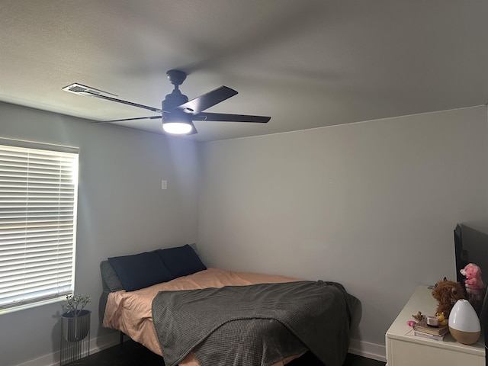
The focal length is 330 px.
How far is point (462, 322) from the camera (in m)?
1.90
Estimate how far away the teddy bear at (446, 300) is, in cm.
214.6
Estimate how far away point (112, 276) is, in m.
3.45
